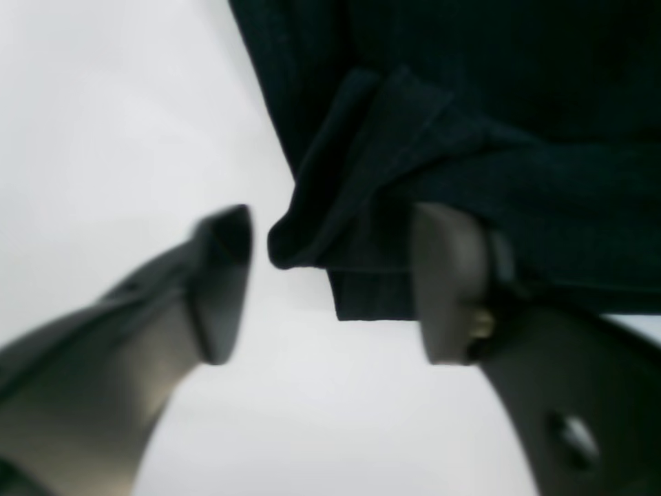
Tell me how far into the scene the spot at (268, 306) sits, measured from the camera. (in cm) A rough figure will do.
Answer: 19 cm
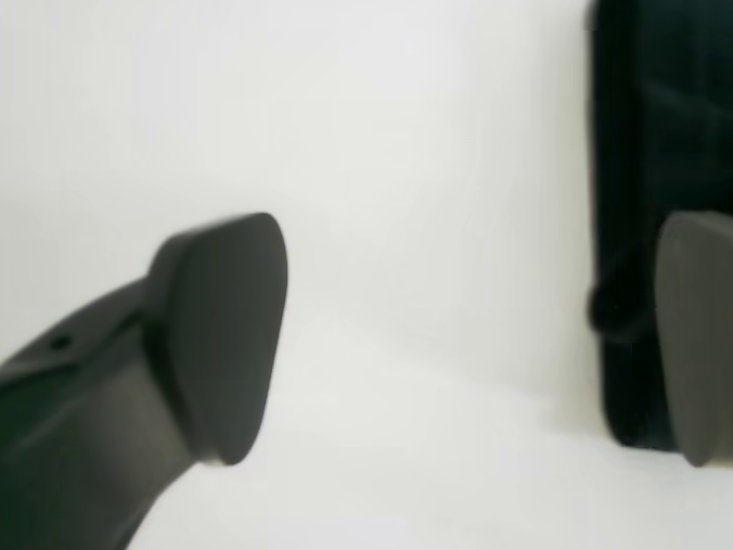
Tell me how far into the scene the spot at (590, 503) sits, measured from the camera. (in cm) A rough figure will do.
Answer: 16 cm
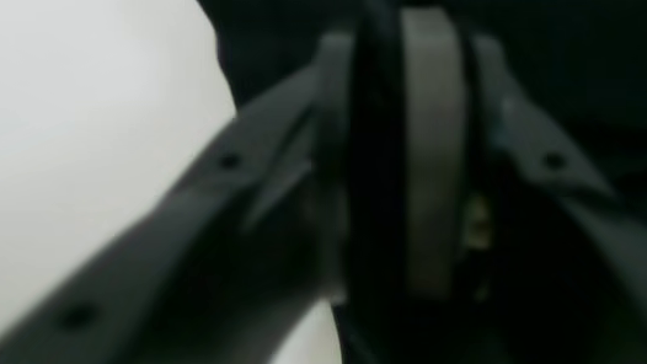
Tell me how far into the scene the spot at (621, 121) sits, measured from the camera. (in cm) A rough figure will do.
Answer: 13 cm
